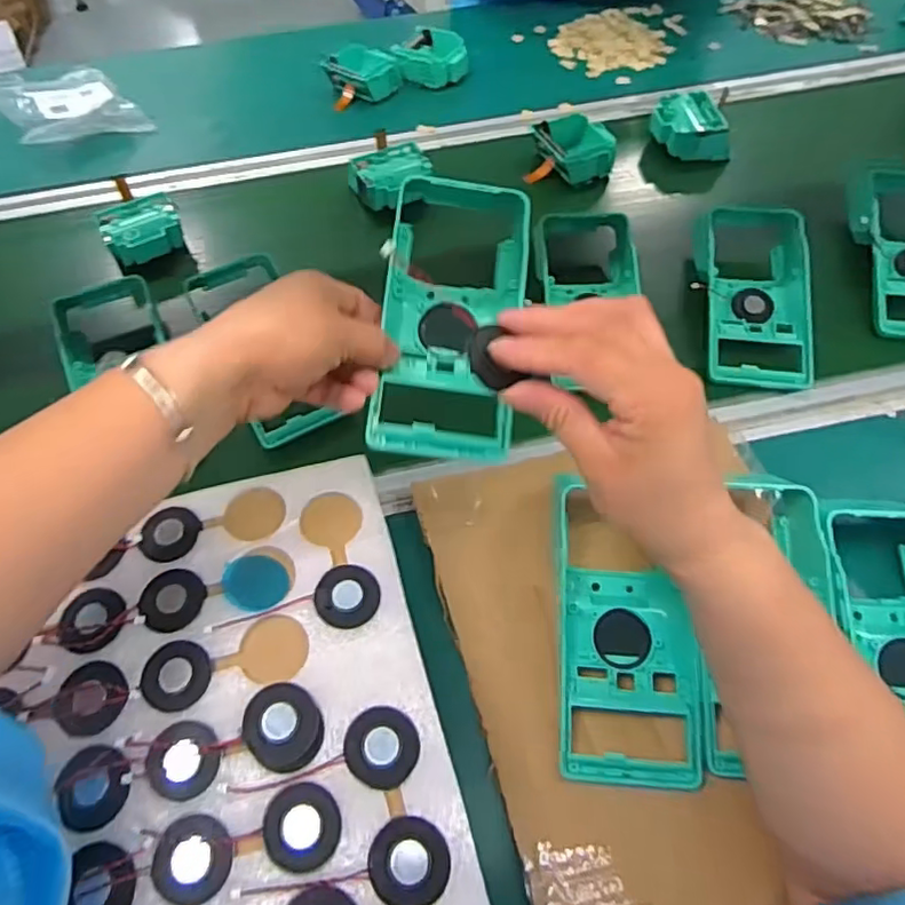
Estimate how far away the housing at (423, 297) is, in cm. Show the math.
Edges: (464, 181), (436, 460)
Physical span ≈ 17.3 cm
Span in the image = √((464 − 436)² + (460 − 181)²) = 280 px
Focal length ≈ 670 px
Distance from the camera = focal length × physical span / span in the image = 670 × 17.3 / 280 = 41.4 cm
